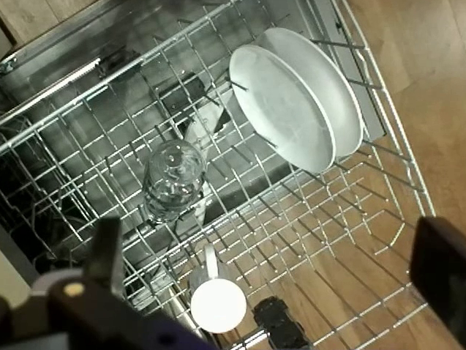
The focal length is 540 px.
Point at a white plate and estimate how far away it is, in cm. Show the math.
Location: (279, 105)
Endpoints: (241, 47), (322, 170)
Span in pixels = √((322 − 241)² + (170 − 47)²) = 147 px
Actual span ≈ 19.9 cm
Depth = focal length × actual span ÷ span in pixels = 540 × 19.9 ÷ 147 = 73.1 cm
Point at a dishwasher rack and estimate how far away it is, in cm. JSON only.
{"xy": [94, 129], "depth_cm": 81.4}
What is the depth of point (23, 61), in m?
1.07
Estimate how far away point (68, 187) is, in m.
0.83
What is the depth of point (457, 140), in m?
1.60
